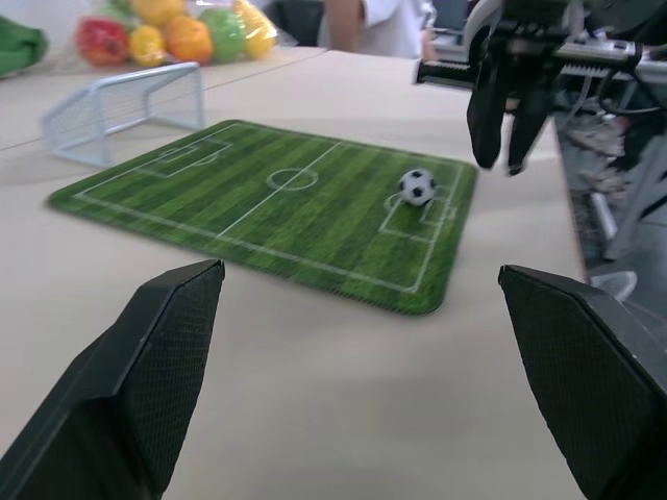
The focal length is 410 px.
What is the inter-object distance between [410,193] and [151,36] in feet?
1.72

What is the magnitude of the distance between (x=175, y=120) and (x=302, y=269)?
264 mm

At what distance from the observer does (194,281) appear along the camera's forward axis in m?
0.08

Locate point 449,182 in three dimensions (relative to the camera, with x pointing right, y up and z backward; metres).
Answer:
(0.084, 0.050, -0.297)

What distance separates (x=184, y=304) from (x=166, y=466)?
0.090ft

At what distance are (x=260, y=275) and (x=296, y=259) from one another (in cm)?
2.0

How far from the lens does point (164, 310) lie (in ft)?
0.23

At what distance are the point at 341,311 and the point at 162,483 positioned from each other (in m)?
0.12

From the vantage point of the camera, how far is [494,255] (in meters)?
0.22

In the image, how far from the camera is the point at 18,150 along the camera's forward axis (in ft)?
1.05

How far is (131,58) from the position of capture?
0.59m

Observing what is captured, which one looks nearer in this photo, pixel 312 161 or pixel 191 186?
pixel 191 186

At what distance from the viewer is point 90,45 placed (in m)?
0.56

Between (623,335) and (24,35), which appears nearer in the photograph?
(623,335)

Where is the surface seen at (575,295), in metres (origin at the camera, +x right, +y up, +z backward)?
(0.044, -0.008, -0.074)

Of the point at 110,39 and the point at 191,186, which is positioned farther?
the point at 110,39

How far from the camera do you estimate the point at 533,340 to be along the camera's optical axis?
8.6 cm

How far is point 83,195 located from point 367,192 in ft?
0.59

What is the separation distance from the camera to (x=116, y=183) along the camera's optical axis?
26.9cm

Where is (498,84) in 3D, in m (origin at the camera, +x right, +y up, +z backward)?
(0.093, 0.093, -0.228)

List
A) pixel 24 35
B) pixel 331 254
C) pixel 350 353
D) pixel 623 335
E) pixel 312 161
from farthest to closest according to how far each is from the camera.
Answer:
1. pixel 24 35
2. pixel 312 161
3. pixel 331 254
4. pixel 350 353
5. pixel 623 335

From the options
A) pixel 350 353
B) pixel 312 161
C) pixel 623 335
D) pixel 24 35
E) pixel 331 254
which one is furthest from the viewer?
pixel 24 35

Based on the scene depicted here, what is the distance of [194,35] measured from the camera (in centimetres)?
60.6
